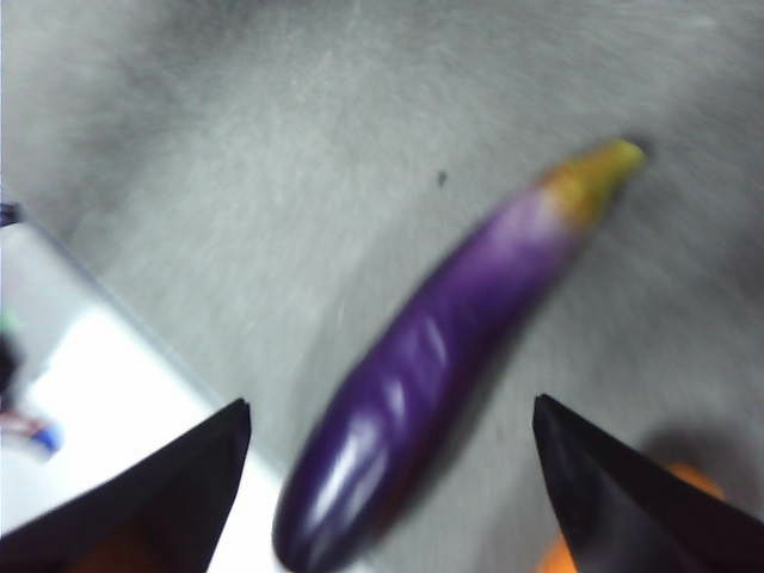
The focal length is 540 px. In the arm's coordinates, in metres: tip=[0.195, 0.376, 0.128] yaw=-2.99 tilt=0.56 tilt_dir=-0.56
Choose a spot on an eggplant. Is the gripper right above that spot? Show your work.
Eggplant: at (448, 359)
Where the gripper would land: (494, 361)
Gap right in the picture ≈ -0.015 m
Gap up in the picture ≈ 0.001 m
Picture right, in the arm's axes = (cos(yaw), sin(yaw)) = (cos(-2.99), sin(-2.99)) = (-0.989, -0.151)
Picture up, in the arm's axes = (-sin(yaw), cos(yaw)) = (0.151, -0.989)
Move = gap right × picture right + gap up × picture up = -0.015 × (-0.989, -0.151) + 0.001 × (0.151, -0.989) = (0.015, 0.001) m
Target = tip + move = (0.195, 0.376) + (0.015, 0.001) = (0.210, 0.377) m
Length of the move = √(0.015² + 0.001²) = 0.015 m
Lined up (within 0.02 m)? 0.015 < 0.02, so yes
